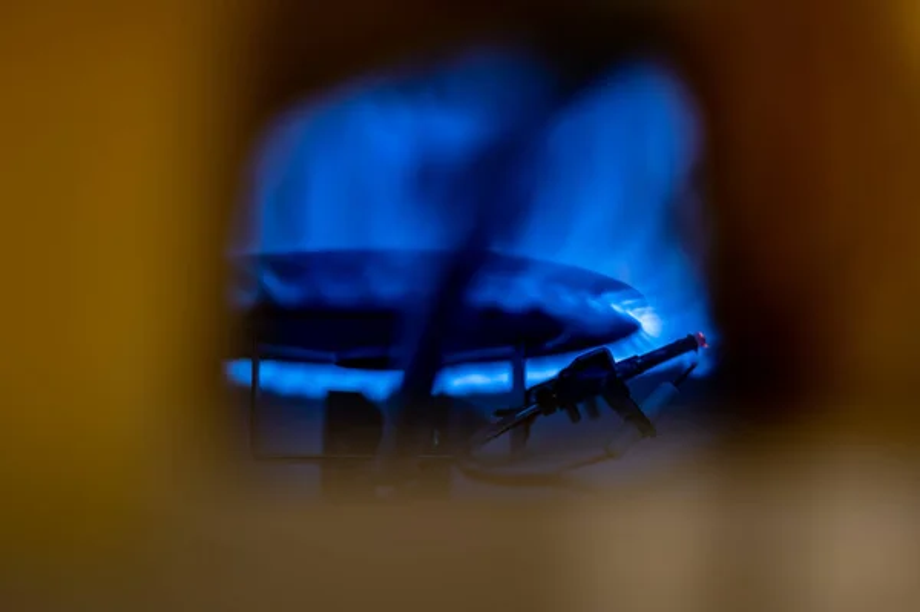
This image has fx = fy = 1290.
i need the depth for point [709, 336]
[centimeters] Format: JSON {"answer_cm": 50}
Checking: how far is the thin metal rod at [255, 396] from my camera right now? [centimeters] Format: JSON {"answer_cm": 48}
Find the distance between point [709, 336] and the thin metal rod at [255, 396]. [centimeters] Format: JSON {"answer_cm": 17}
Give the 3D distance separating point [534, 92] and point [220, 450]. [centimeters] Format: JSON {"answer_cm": 18}
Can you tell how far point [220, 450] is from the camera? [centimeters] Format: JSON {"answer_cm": 48}
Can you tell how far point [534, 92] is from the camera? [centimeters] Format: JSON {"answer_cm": 49}
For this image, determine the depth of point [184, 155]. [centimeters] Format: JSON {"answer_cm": 49}
